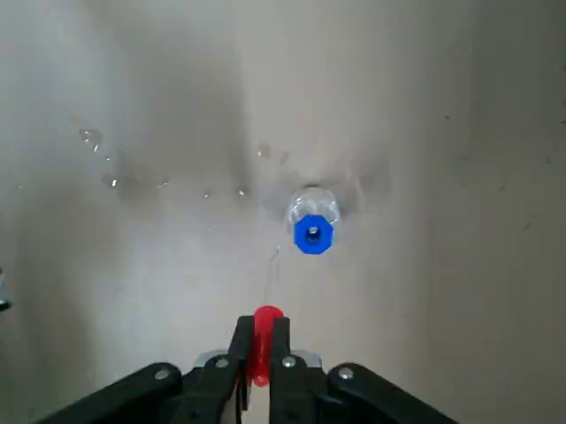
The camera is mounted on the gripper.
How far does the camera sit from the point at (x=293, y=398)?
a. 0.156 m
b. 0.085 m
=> b
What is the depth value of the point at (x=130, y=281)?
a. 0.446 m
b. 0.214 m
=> a
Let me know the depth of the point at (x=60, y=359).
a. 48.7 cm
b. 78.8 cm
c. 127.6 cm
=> a
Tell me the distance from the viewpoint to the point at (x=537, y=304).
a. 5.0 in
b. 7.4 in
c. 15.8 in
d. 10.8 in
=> c
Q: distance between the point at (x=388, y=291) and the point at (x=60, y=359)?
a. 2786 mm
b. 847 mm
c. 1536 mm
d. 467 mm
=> d
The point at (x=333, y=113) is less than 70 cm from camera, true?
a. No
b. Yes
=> b
